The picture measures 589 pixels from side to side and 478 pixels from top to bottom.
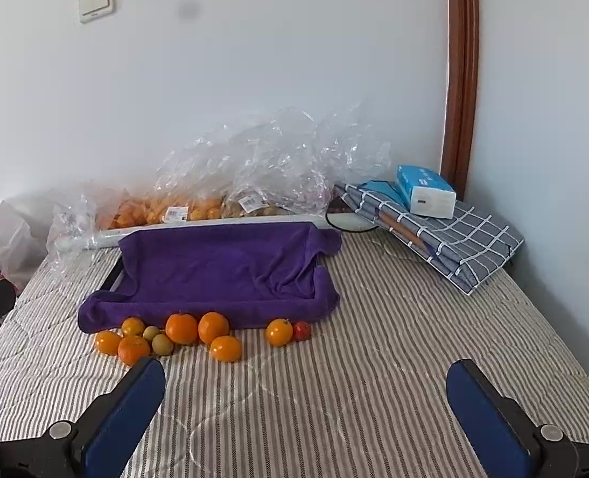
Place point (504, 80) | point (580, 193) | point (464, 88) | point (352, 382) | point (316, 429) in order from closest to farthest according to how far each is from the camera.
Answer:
point (316, 429), point (352, 382), point (580, 193), point (504, 80), point (464, 88)

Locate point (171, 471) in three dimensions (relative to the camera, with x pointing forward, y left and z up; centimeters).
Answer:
(24.6, 12.2, -22.0)

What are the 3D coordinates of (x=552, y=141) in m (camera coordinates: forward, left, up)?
(0.434, -0.446, 0.183)

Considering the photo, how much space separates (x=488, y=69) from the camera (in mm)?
570

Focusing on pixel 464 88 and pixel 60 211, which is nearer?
pixel 60 211

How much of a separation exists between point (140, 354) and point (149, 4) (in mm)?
665

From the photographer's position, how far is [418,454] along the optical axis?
0.833 feet

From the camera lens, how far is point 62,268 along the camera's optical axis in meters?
0.495

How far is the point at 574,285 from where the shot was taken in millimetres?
408

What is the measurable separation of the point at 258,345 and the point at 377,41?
25.63 inches

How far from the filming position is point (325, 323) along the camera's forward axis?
1.377ft

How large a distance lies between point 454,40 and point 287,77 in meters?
0.401

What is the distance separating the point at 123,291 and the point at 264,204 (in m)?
0.318

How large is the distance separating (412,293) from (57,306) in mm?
582

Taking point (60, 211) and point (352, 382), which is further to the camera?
point (60, 211)

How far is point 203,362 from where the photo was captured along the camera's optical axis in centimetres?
36.8

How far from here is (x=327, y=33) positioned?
1.978 feet

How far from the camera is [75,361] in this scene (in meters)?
0.360

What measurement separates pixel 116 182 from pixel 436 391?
2.472 feet

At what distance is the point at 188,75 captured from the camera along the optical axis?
0.610m

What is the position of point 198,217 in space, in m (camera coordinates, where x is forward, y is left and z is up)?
(0.632, 0.187, 0.044)

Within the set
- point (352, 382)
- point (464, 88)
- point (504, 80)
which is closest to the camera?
point (352, 382)

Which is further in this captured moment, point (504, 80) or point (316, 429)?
point (504, 80)
